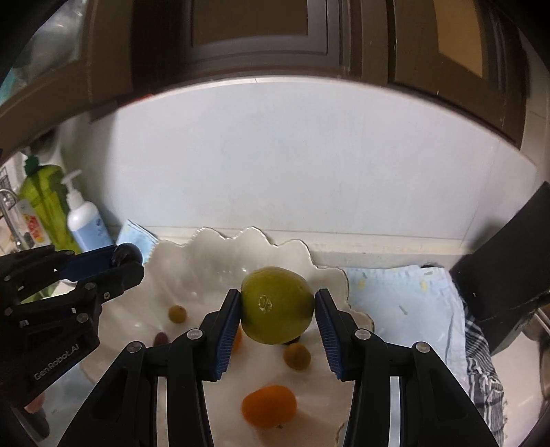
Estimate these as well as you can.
distance from camera to the surface at (x=206, y=167) (m)	0.23
larger camera distance the surface at (x=275, y=401) or the surface at (x=138, y=352)	surface at (x=275, y=401)
the surface at (x=133, y=174) distance to camera (m)	0.23
greater camera distance (the surface at (x=315, y=389), the surface at (x=191, y=274))	surface at (x=191, y=274)
